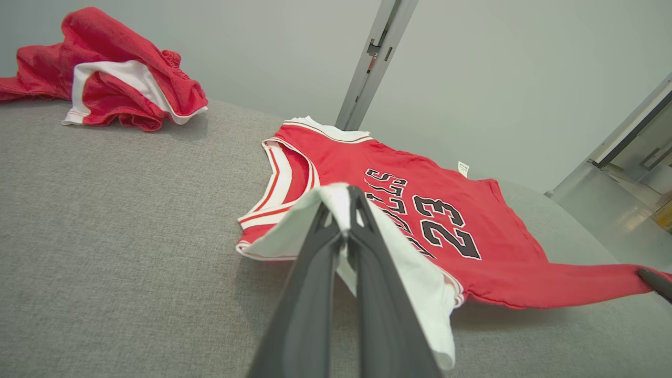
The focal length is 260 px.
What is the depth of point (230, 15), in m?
0.559
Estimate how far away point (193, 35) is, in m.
0.573
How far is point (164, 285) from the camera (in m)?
0.177
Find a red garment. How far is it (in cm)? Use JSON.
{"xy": [103, 70], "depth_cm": 24.5}
